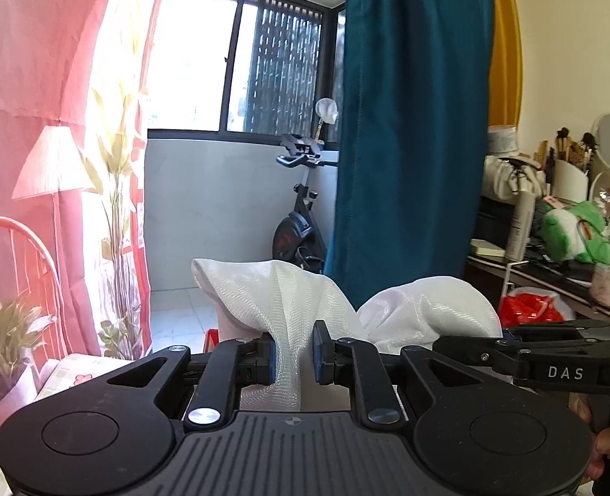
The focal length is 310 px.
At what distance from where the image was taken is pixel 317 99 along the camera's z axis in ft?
7.187

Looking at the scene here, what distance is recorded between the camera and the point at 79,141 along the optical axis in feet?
1.489

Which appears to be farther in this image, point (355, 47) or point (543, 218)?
point (543, 218)

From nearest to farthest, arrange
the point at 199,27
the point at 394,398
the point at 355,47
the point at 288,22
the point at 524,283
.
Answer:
the point at 394,398 → the point at 355,47 → the point at 524,283 → the point at 199,27 → the point at 288,22

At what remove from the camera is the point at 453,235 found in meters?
0.514

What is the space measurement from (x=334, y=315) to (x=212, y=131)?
1985 millimetres

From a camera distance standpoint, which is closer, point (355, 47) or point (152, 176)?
point (355, 47)

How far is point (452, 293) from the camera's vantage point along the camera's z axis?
6.51 inches

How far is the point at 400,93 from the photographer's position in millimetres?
445

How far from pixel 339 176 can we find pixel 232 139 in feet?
5.312

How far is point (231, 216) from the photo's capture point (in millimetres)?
1971

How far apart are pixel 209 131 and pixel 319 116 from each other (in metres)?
0.788

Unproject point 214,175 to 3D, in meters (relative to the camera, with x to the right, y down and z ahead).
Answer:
(-0.574, -0.465, 1.857)

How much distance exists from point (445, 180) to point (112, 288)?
80.4 cm

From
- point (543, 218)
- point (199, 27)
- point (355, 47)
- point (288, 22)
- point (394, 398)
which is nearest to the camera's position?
point (394, 398)

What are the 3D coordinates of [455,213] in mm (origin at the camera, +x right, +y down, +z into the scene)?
(271, -63, 500)

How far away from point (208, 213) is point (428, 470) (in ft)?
6.502

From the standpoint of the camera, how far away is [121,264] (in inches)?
28.84

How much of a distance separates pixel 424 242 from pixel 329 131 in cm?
183.6

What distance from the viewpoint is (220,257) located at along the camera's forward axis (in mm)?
2005

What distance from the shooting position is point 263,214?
2.068 metres

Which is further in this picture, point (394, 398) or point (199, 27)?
point (199, 27)

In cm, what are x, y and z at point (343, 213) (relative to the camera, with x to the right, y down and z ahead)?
(6.4, -5.8, 50.9)
